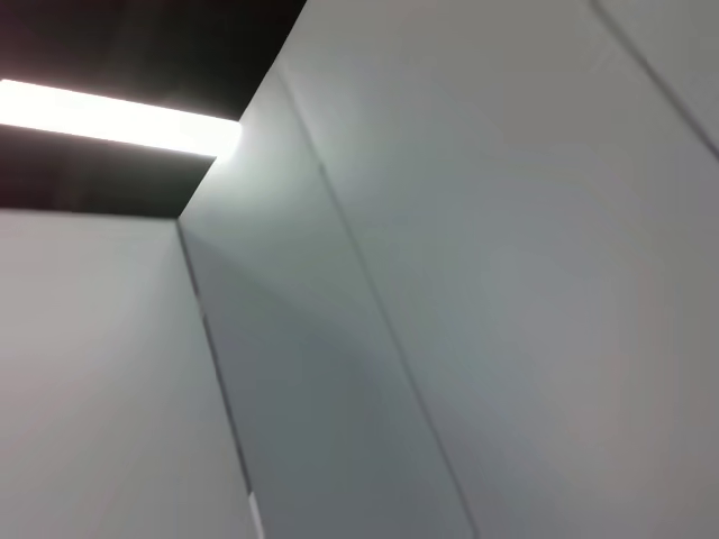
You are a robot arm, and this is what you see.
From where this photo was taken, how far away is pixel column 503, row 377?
~673 millimeters
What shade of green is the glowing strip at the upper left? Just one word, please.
White
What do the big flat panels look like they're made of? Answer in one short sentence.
They look like smooth painted metal or laminate, though it's hard to be certain.
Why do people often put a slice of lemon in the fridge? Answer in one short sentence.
It can help freshen the air and cover up food smells.
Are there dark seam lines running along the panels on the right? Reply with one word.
Yes
